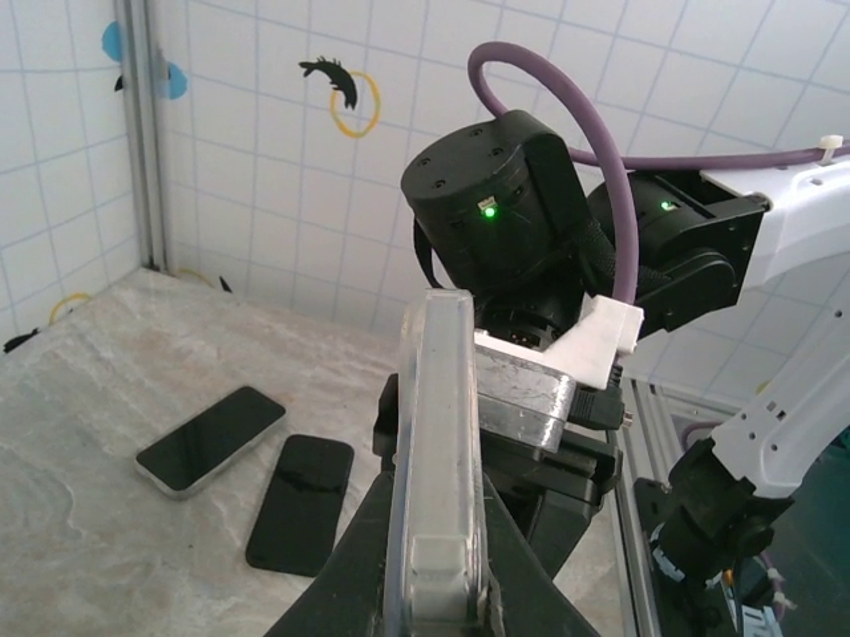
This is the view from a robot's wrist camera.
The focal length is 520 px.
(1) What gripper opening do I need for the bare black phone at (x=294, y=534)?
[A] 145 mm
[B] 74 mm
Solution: B
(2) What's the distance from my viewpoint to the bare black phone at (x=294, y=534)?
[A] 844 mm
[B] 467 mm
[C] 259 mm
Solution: B
